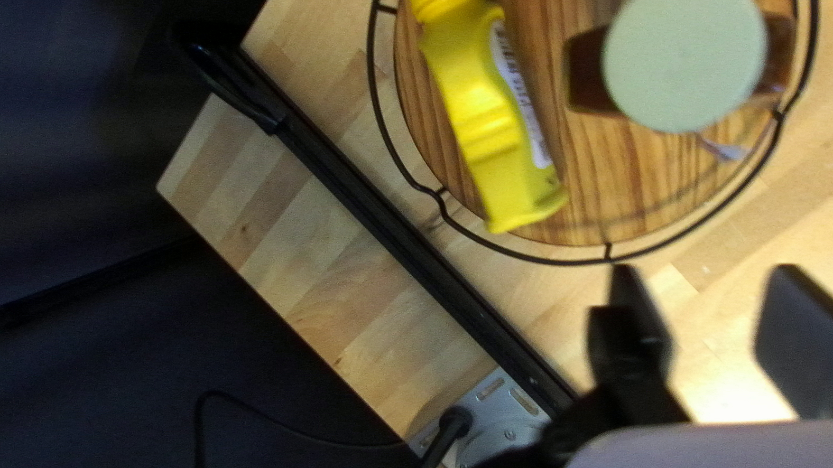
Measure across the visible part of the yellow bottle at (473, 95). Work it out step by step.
True size ~ 4.2 cm
Edge pixels: (444, 106), (523, 79)
Size in the image = sqrt((523 - 444)**2 + (106 - 79)**2) = 83 px
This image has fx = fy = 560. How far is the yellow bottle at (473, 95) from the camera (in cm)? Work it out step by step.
Depth = focal length * true size / size in the image = 560 * 4.2 / 83 = 28.3 cm
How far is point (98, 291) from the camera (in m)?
0.735
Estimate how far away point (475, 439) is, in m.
0.447
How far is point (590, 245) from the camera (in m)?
0.360
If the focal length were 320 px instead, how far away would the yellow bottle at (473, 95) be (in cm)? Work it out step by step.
Depth = focal length * true size / size in the image = 320 * 4.2 / 83 = 16.2 cm
